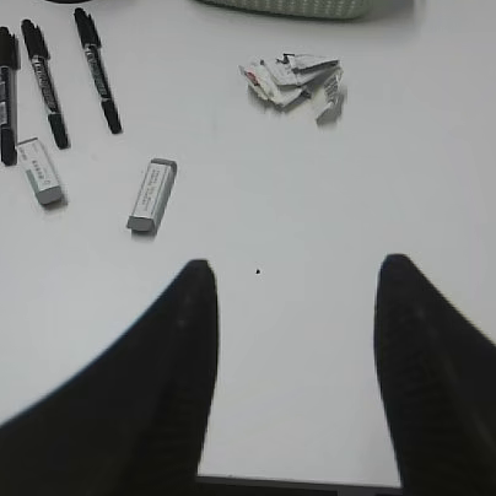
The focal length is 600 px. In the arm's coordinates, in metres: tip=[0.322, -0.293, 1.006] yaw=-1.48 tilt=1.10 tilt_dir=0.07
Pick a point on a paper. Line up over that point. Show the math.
Paper: pixel (295, 84)
Spot straight below the gripper: below the image
Gap right in the image ≈ 0.008 m
Gap up in the image ≈ 0.283 m
Image right, in the arm's axes = (cos(yaw), sin(yaw)) = (cos(-1.48), sin(-1.48)) = (0.091, -0.996)
Image up, in the arm's axes = (-sin(yaw), cos(yaw)) = (0.996, 0.091)
Move = gap right · image right + gap up · image up = 0.008 · (0.091, -0.996) + 0.283 · (0.996, 0.091) = (0.283, 0.018) m
Target = tip + move = (0.322, -0.293) + (0.283, 0.018) = (0.605, -0.275) m
Length of the move = √(0.283² + 0.018²) = 0.284 m
Lined up already (within 0.02 m)? 0.284 ≥ 0.02, so no
